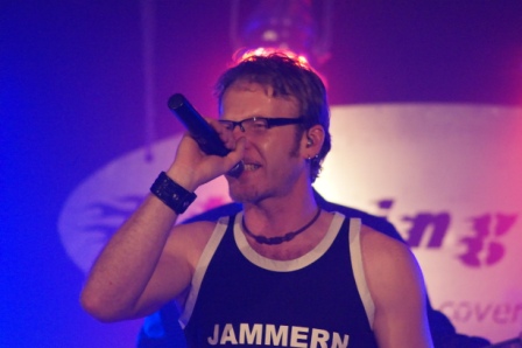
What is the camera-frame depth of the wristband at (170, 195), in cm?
740.0
